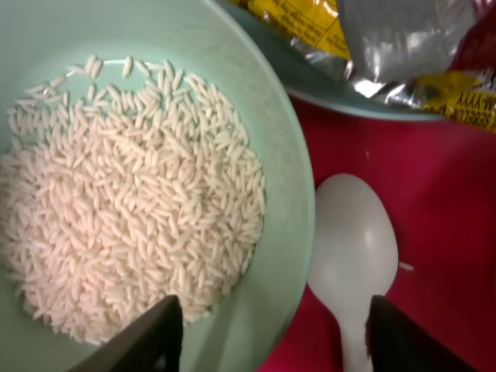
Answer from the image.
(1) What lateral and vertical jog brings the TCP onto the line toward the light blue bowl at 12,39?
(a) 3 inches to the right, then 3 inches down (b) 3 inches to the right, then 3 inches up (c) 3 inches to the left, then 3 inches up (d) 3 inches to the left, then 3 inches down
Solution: (c) 3 inches to the left, then 3 inches up
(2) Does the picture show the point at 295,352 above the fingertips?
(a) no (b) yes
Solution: (a) no
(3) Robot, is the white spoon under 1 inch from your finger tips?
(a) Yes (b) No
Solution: (b) No
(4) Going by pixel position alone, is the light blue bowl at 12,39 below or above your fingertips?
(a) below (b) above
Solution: (b) above
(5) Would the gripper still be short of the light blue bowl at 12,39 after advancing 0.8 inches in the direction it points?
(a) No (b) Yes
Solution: (b) Yes
